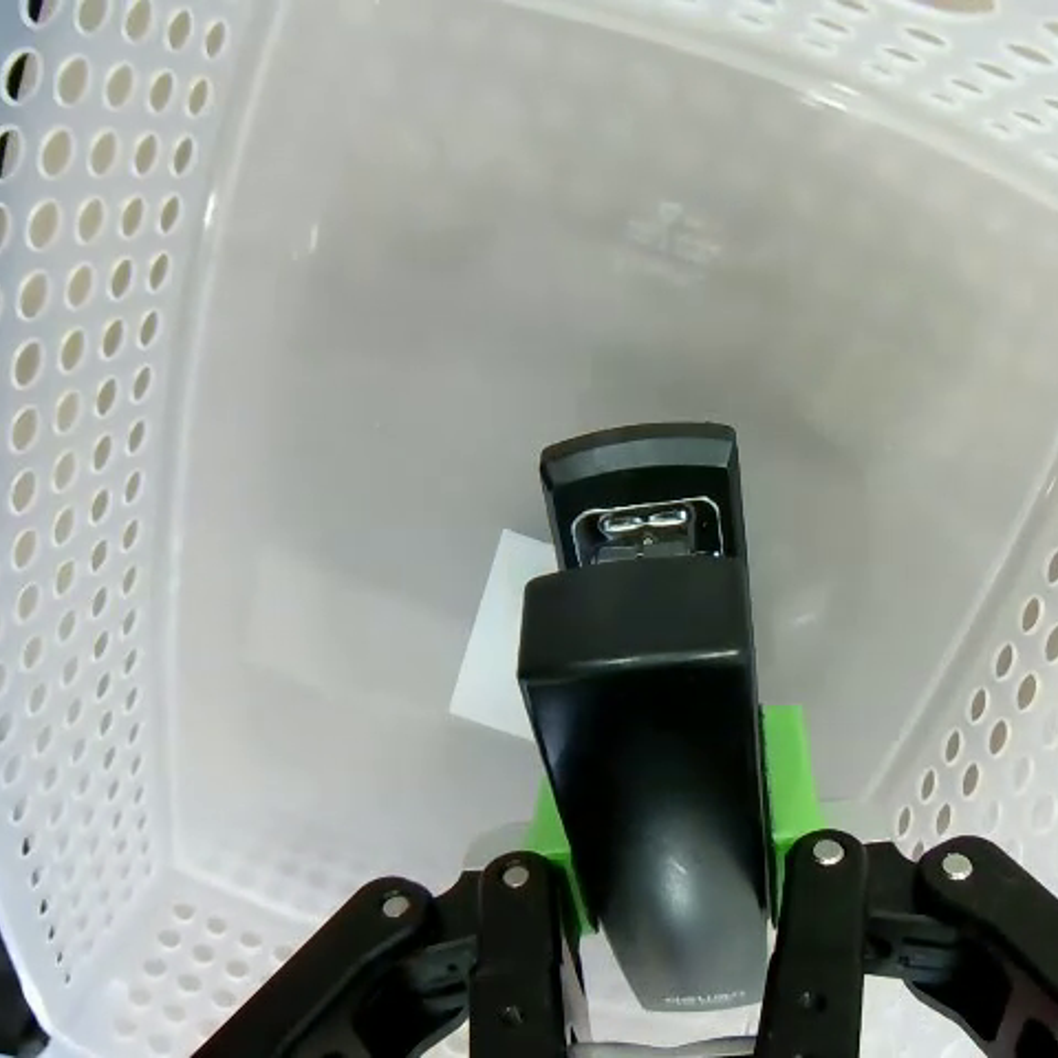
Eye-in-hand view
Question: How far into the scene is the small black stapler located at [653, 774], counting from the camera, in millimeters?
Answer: 98 mm.

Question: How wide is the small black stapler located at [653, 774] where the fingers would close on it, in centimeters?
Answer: 3 cm.

